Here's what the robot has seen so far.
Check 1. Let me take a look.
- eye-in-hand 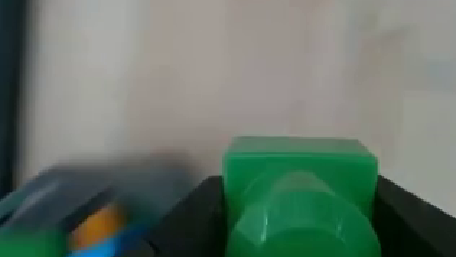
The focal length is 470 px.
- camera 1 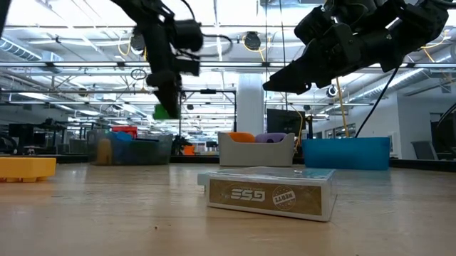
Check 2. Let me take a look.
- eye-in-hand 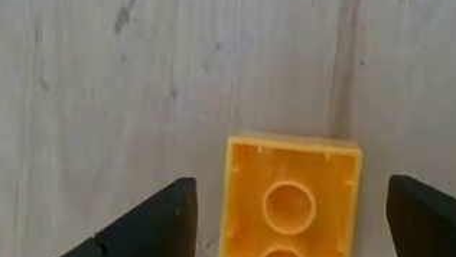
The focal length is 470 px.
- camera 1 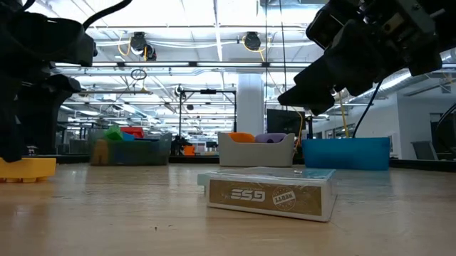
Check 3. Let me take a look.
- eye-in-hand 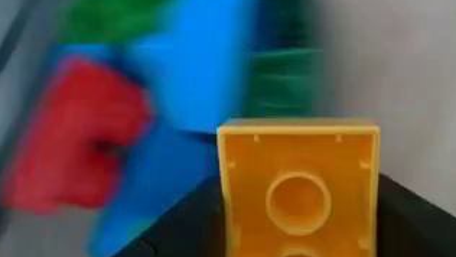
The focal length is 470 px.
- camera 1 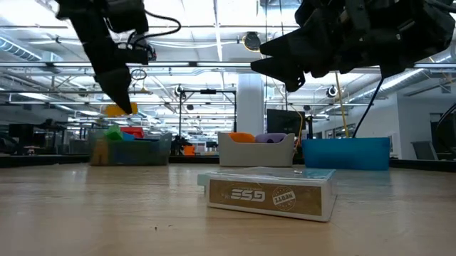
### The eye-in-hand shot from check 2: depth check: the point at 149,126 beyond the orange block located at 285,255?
Yes

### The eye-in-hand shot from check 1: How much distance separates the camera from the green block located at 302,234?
Estimated at 7.8 cm.

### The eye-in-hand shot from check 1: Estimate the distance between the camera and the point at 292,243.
It's about 7.8 cm away.

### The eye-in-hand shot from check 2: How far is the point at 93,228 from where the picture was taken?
15.0 cm, roughly.

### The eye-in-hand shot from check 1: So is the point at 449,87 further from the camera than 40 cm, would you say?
No

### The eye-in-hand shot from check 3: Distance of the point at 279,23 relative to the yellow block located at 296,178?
Somewhere around 11.9 cm.

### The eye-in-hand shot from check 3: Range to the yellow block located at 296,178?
Roughly 9.0 cm.

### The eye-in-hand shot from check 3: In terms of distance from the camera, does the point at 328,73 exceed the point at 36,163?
Yes

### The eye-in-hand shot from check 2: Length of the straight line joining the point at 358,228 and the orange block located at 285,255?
Best guess: 2.9 cm.

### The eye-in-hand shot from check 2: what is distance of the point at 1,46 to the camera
15.0 cm.

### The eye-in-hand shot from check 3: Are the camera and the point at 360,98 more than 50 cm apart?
No

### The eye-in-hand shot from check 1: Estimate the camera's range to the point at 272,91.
23.2 cm, roughly.

